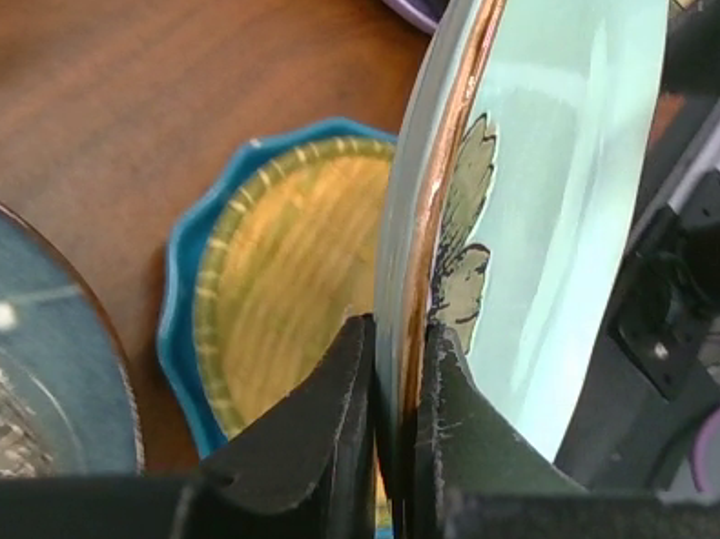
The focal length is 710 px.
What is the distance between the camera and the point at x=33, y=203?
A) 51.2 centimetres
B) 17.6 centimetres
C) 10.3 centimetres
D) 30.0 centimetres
D
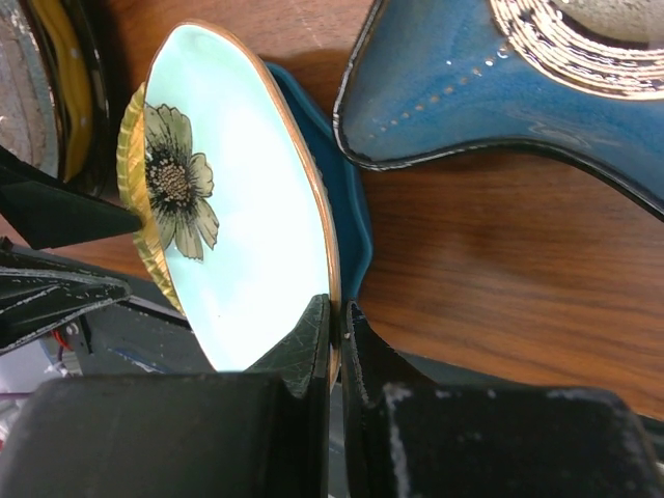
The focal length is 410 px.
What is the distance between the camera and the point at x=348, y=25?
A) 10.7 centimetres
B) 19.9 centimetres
B
